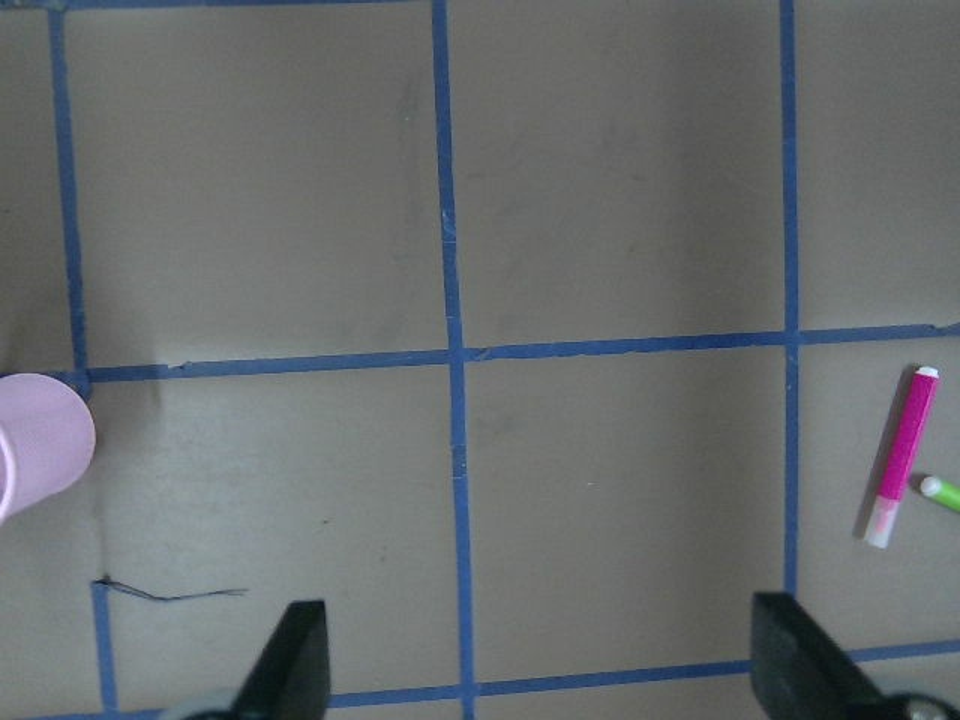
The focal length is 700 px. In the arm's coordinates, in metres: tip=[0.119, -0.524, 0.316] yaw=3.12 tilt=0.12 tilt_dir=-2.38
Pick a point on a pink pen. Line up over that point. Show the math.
Pink pen: at (924, 381)
Spot straight below the gripper: (467, 438)
Error right in the picture: about 0.314 m
Error up in the picture: about 0.030 m
Picture right, in the arm's axes = (cos(yaw), sin(yaw)) = (cos(3.12), sin(3.12)) = (-1.000, 0.022)
Picture up, in the arm's axes = (-sin(yaw), cos(yaw)) = (-0.022, -1.000)
Move = error right * picture right + error up * picture up = 0.314 * (-1.000, 0.022) + 0.030 * (-0.022, -1.000) = (-0.315, -0.023) m
New position = tip + move = (0.119, -0.524) + (-0.315, -0.023) = (-0.196, -0.547) m
Length of the move = sqrt((-0.315)^2 + (-0.023)^2) = 0.316 m
Already lined up (within 0.02 m)? 0.316 >= 0.02, so no
